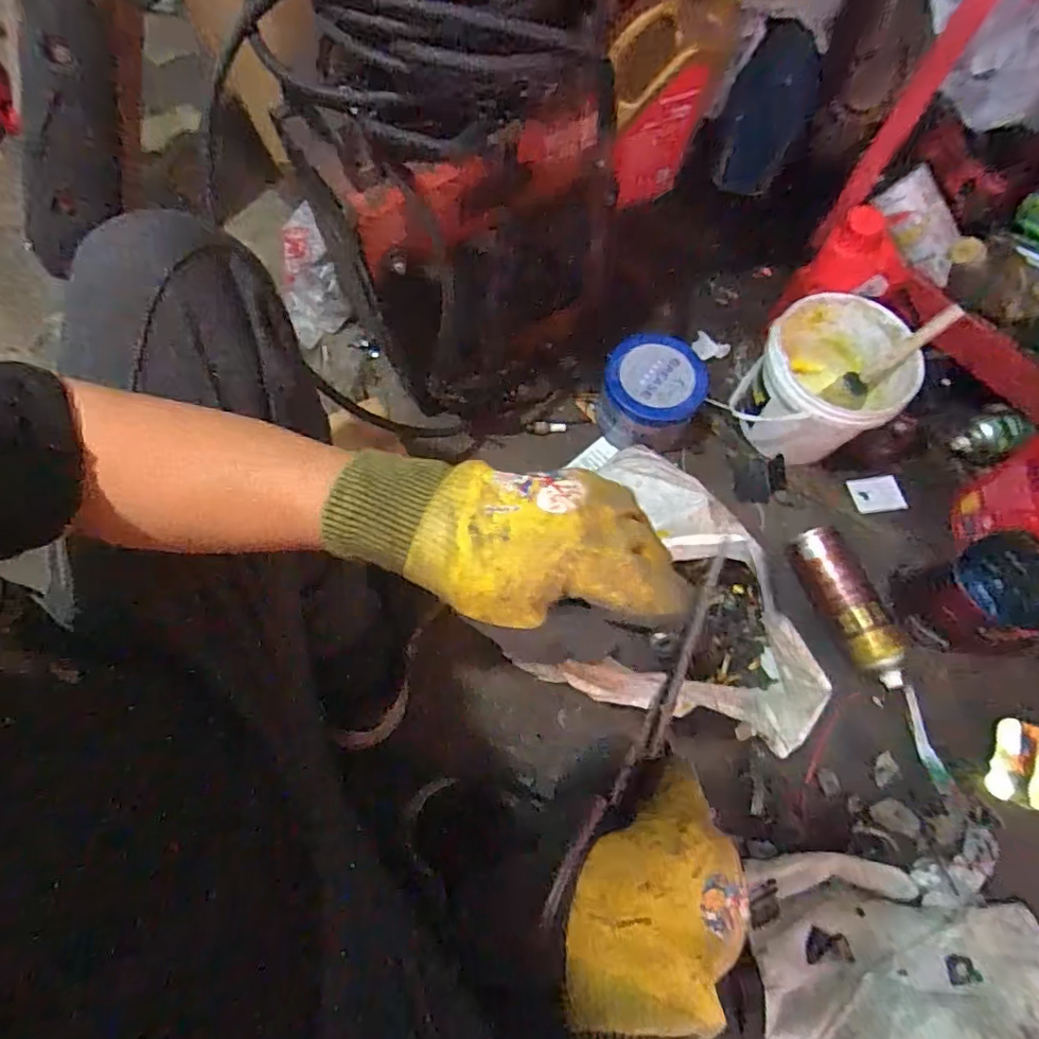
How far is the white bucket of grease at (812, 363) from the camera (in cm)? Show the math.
Edge pixels: (739, 423), (910, 328)
Physical size ≈ 24.0 cm
Size in the image = sqrt((910 - 739)^2 + (423 - 328)^2) = 196 px
Focal length ≈ 600 px
Distance from the camera = focal length * physical size / size in the image = 600 * 24.0 / 196 = 73.5 cm
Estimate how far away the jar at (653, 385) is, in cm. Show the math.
Edge pixels: (655, 333), (655, 451)
Physical size ≈ 15.1 cm
Size in the image = 451 - 333 = 118 px
Distance from the camera = focal length * physical size / size in the image = 600 * 15.1 / 118 = 76.8 cm
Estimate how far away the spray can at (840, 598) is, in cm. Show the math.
Edge pixels: (798, 535), (903, 687)
Physical size ≈ 21.2 cm
Size in the image = sqrt((903 - 798)^2 + (687 - 535)^2) = 185 px
Distance from the camera = focal length * physical size / size in the image = 600 * 21.2 / 185 = 68.8 cm
